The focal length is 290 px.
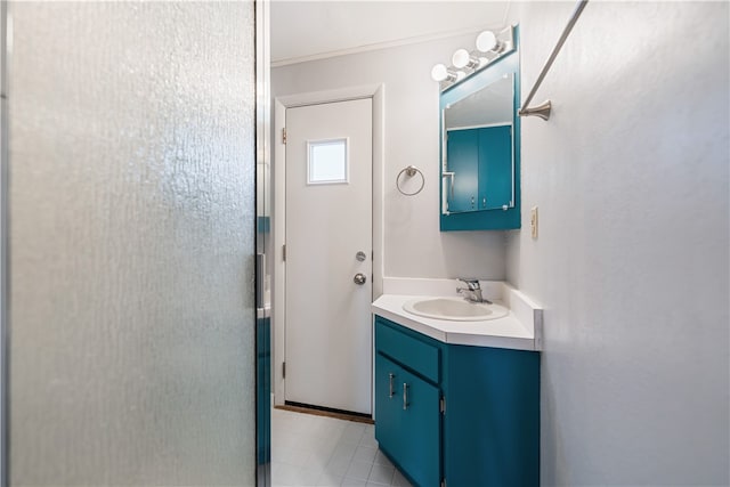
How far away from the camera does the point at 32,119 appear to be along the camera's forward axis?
0.34 metres

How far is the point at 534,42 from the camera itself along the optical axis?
107 centimetres

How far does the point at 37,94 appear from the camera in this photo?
35 centimetres

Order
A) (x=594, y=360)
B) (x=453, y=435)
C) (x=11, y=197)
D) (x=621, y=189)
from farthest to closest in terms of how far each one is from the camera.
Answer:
(x=453, y=435), (x=594, y=360), (x=621, y=189), (x=11, y=197)

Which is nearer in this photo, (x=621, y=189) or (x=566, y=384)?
(x=621, y=189)

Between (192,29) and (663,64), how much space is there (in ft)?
2.64

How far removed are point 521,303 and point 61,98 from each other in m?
1.34

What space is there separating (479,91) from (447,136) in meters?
0.26

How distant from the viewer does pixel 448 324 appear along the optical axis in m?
1.08

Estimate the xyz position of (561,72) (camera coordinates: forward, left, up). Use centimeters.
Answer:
(79, -54, 47)

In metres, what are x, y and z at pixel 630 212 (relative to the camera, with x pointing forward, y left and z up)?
(0.49, -0.45, 0.05)

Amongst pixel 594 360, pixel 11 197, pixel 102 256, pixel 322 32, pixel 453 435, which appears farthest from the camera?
pixel 322 32

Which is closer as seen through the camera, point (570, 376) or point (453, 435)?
point (570, 376)

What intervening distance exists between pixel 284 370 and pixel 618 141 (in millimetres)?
2015

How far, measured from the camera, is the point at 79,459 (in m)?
0.39

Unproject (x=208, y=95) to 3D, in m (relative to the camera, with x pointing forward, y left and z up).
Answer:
(0.61, 0.33, 0.31)

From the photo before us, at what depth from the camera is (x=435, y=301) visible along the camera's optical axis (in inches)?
60.9

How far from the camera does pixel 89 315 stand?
0.40m

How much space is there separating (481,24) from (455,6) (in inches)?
8.7

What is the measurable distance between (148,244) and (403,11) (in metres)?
1.72

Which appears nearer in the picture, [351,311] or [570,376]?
[570,376]

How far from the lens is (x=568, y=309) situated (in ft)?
2.43

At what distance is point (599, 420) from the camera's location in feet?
1.94
